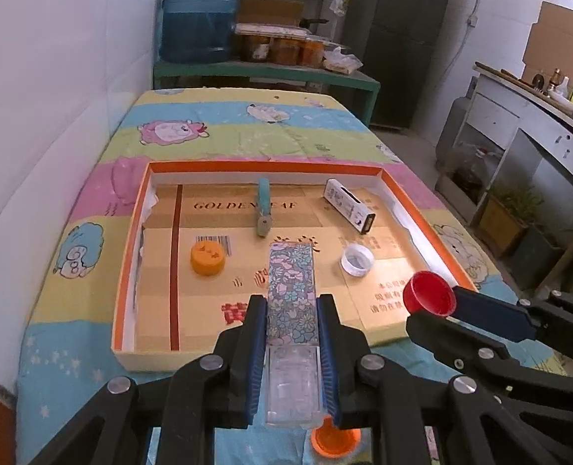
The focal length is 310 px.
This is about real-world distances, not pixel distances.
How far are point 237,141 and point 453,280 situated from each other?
359 mm

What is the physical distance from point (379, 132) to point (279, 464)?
89.24 inches

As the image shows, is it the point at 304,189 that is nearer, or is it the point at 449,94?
the point at 304,189

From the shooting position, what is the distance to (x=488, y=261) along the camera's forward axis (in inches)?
13.15

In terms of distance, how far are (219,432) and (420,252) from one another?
0.270 m

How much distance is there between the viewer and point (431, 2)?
58.56 inches

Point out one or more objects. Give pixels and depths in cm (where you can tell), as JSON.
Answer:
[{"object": "white cap", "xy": [357, 259], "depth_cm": 28.5}, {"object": "long flat floral-patterned case", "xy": [292, 290], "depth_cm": 12.1}, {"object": "dark fridge", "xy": [401, 37], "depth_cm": 167.9}, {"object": "blue water jug", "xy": [202, 10]}, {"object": "orange cap", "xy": [207, 257], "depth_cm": 24.4}, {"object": "orange-rimmed cardboard tray", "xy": [133, 226], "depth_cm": 24.1}]

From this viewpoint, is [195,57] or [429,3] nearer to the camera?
[195,57]

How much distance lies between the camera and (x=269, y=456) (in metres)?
0.152

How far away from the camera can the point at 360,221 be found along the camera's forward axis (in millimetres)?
318

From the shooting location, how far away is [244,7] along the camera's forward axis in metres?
0.853

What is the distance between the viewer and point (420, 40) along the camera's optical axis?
1.706m

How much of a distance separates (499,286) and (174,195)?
39.8 centimetres

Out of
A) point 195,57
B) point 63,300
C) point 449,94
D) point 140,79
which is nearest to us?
point 63,300

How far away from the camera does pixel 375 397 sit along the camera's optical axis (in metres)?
0.069

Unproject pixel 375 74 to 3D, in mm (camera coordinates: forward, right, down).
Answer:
(1849, 611, -1097)

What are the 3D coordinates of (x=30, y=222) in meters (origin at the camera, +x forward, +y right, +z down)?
(0.203, -0.231, -0.007)

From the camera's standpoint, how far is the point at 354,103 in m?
1.974
